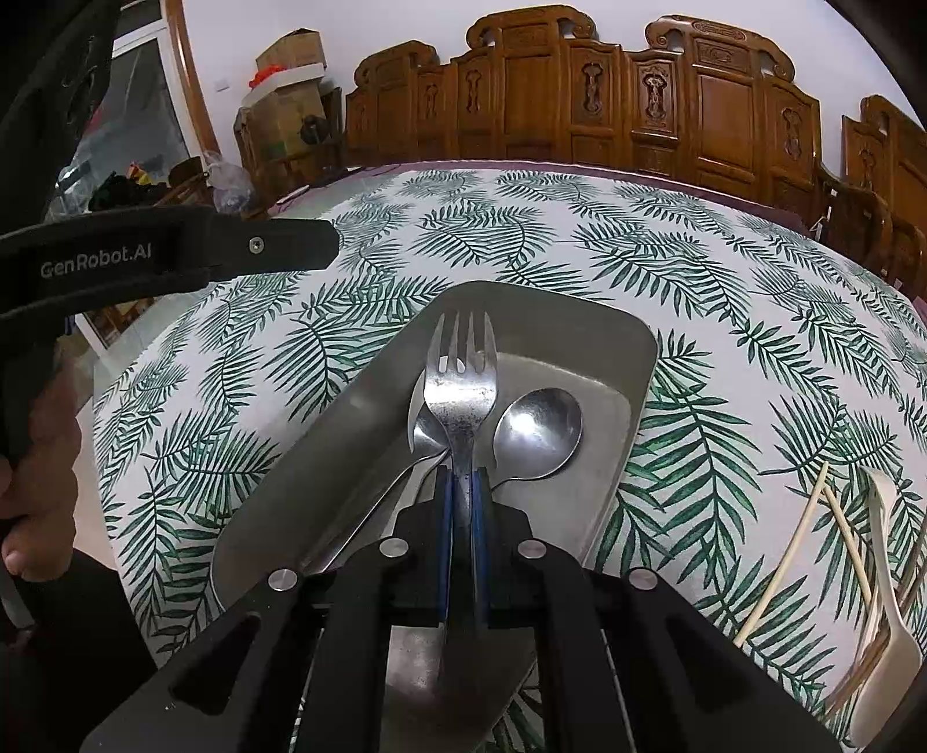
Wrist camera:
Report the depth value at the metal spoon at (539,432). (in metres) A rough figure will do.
Around 0.17 m

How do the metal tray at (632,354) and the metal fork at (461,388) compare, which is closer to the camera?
The metal fork

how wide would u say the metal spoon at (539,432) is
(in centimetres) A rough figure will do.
Around 4 cm

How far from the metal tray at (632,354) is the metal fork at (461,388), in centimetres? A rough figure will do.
Around 10 cm

